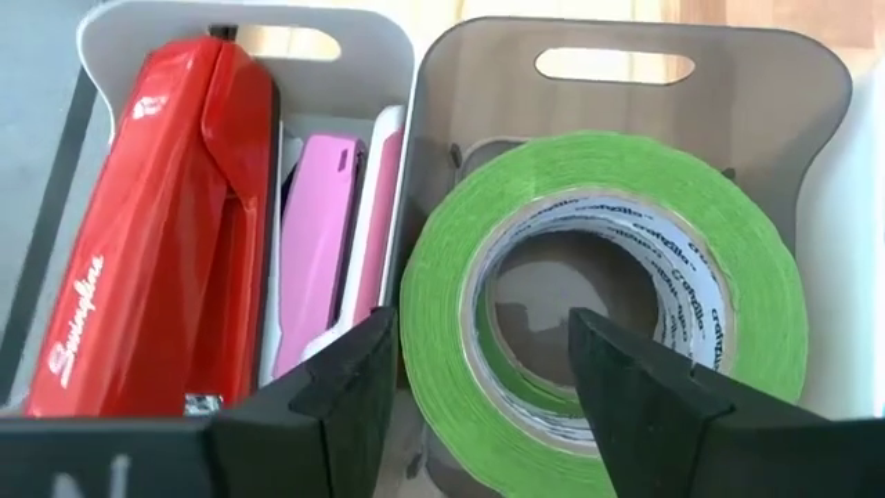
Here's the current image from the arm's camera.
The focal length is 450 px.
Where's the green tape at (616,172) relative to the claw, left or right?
right

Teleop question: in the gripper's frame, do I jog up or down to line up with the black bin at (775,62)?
up

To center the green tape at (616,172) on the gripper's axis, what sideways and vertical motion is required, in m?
right 0.043 metres / up 0.031 metres

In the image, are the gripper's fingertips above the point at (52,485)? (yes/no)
yes

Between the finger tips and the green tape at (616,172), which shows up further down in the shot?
the finger tips

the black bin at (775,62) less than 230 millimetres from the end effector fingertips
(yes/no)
yes

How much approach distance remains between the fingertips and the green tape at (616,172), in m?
0.044 metres

